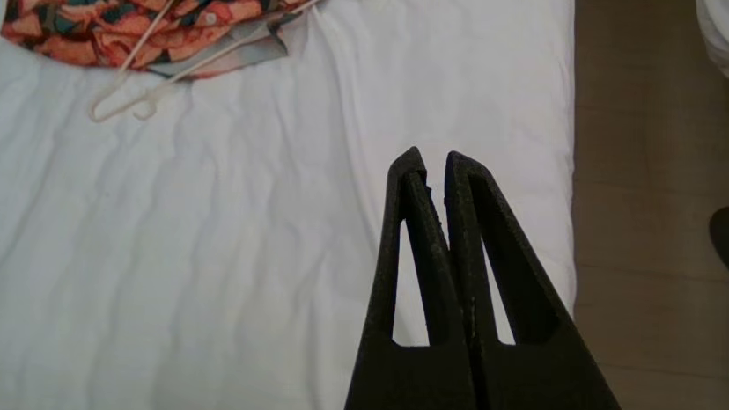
What's the distance from my viewpoint to the spot at pixel (226, 62)? -> 66.8 centimetres
i need the depth for the spot at pixel (366, 34) -> 67.8 centimetres
If I'm looking through this camera, how far away is the spot at pixel (638, 208)? -> 116.9 centimetres
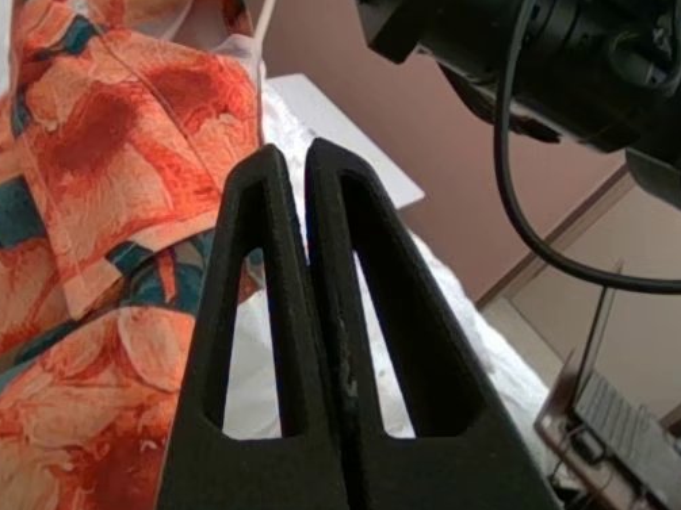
What's the distance from my viewpoint to the spot at pixel (425, 161)? -> 272.8 centimetres
i need the depth for the spot at pixel (425, 119) -> 271.0 centimetres
If I'm looking through this camera, how far away is the spot at pixel (623, 466)? -> 142.7 centimetres
